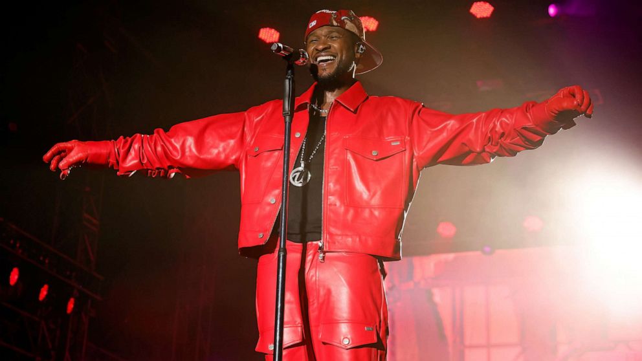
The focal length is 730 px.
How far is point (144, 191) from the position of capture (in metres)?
8.12

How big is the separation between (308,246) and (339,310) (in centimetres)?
32

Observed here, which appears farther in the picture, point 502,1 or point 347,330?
point 502,1

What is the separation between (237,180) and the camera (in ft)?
29.3

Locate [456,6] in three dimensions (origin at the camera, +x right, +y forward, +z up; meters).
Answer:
(1.37, 7.43, 1.76)

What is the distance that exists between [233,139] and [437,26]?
4.56 metres

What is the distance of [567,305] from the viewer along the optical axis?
26.3 feet

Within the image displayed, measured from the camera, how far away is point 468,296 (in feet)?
27.6

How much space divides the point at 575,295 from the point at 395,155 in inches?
216

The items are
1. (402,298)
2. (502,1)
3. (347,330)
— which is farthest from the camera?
(402,298)

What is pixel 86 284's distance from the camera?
268 inches

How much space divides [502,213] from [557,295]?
45.2 inches

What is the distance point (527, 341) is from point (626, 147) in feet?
7.74

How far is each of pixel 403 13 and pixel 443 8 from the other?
0.41m

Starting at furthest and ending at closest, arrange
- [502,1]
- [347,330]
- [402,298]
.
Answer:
1. [402,298]
2. [502,1]
3. [347,330]

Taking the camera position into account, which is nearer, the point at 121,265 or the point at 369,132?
the point at 369,132

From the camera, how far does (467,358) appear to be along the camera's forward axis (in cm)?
816

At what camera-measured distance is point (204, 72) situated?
27.2ft

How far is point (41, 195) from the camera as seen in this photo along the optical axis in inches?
260

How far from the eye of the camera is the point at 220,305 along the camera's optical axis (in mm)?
8625

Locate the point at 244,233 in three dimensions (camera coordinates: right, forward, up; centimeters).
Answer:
(-34, 328, -24)

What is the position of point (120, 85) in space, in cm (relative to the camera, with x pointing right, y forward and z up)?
(-214, 779, 101)

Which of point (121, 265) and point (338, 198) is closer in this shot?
point (338, 198)
